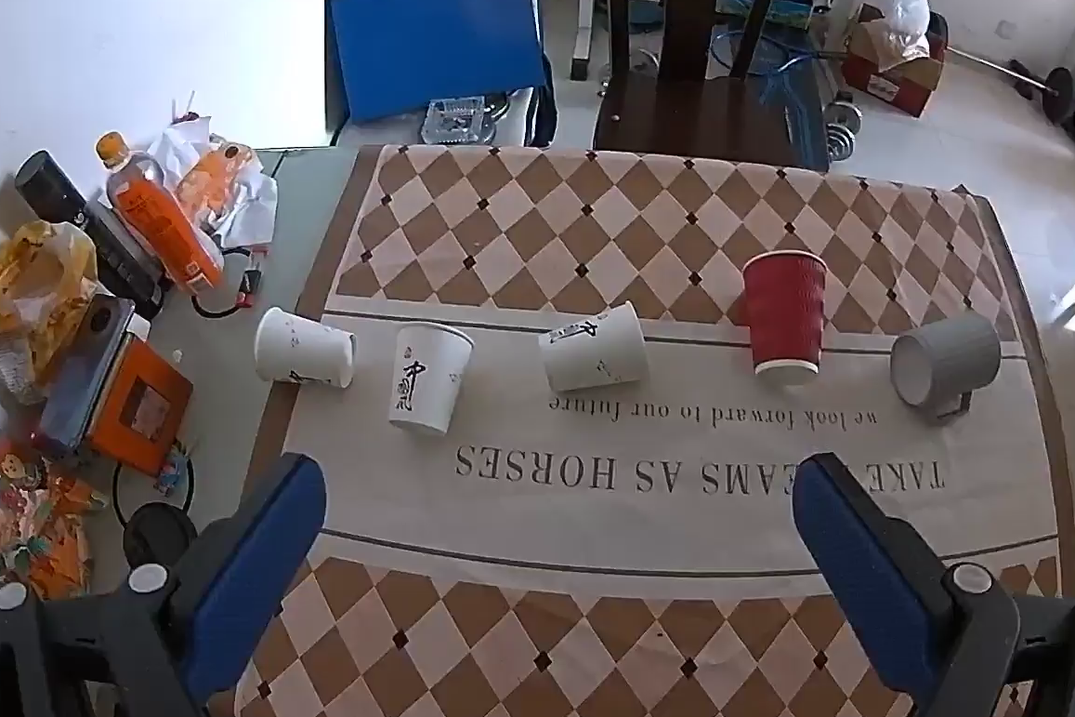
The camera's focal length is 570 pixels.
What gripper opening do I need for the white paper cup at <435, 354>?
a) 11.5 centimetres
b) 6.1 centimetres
b
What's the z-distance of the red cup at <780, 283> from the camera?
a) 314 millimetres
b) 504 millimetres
b
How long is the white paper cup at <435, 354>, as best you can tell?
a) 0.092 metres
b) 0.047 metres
a
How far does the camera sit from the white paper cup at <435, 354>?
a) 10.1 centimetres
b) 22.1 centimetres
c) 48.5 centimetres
c
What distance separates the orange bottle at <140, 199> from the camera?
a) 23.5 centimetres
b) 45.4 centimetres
b
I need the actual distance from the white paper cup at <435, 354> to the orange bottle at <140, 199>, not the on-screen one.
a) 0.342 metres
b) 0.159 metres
a
